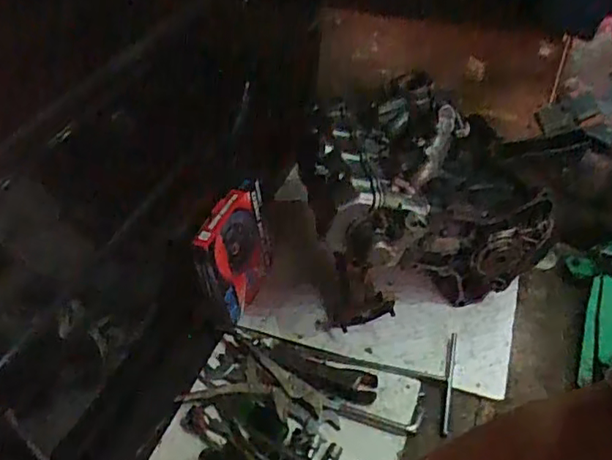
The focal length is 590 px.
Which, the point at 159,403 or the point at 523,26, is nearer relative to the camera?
the point at 159,403

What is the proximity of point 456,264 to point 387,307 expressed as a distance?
0.143 meters

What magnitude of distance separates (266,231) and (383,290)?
24.0 centimetres

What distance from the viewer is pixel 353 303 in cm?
103.6

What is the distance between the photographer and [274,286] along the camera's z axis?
42.50 inches

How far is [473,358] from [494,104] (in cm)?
50.6

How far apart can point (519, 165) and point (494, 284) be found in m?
0.219

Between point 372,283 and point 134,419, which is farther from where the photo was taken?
point 372,283

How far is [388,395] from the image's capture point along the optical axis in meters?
0.949

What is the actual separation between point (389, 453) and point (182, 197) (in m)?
0.523

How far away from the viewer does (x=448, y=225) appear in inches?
37.31

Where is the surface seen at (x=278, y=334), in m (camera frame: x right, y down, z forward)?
(-0.049, 0.187, 1.051)

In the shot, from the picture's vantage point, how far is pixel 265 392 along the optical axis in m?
0.951

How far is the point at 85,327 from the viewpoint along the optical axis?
0.941 metres

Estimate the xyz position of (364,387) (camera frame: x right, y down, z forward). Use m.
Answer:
(0.096, 0.258, 0.955)

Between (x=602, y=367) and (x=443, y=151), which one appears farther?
(x=602, y=367)

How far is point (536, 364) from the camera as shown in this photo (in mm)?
1779

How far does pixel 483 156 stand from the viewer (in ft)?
3.596

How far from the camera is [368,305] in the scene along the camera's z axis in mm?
1041

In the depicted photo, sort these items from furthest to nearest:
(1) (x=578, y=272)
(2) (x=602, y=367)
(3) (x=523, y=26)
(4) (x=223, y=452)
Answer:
(1) (x=578, y=272) → (2) (x=602, y=367) → (3) (x=523, y=26) → (4) (x=223, y=452)

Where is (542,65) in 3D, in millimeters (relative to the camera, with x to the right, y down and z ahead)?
(484, -337, 1200)

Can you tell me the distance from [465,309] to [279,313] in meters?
0.343

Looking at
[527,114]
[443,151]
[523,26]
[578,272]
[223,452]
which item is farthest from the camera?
[578,272]
